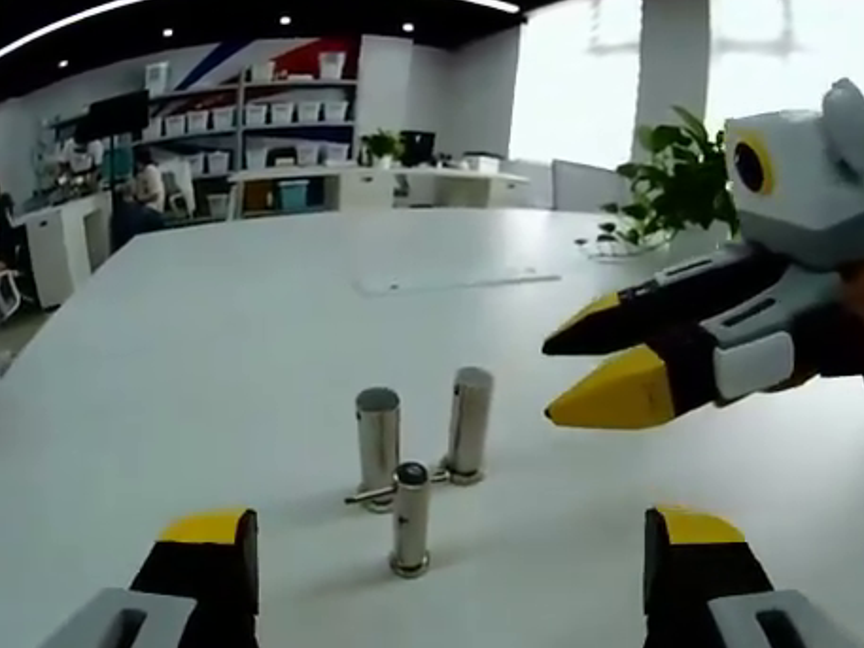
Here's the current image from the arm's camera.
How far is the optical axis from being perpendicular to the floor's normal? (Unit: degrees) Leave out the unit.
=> 25
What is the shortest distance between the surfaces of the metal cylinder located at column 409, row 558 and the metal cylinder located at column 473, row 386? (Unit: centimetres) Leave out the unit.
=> 6
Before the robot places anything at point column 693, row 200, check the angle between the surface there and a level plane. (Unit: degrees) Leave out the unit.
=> 76
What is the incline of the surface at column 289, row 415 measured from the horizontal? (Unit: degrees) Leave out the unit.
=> 0
